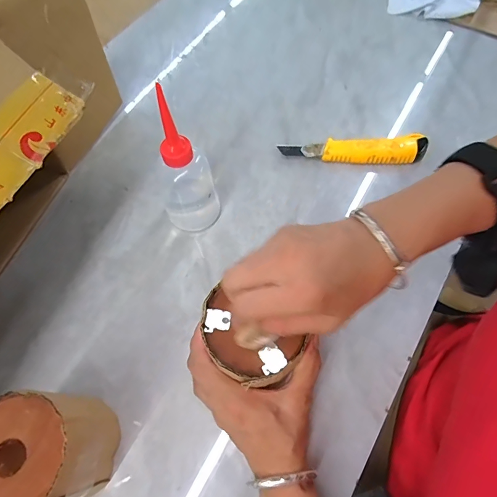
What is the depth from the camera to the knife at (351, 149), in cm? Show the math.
Opposite edges: (282, 154), (428, 145)
Real size across the line of sight ≈ 18.6 cm
Size in the image = sqrt((428 - 282)^2 + (154 - 145)^2) = 146 px
Focal length ≈ 360 px
Distance from the camera = focal length * real size / size in the image = 360 * 18.6 / 146 = 45.9 cm
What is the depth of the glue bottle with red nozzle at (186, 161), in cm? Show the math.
Opposite edges: (157, 82), (199, 231)
Real size across the line of sight ≈ 15.9 cm
Size in the image = sqrt((199 - 157)^2 + (231 - 82)^2) = 155 px
Distance from the camera = focal length * real size / size in the image = 360 * 15.9 / 155 = 36.9 cm
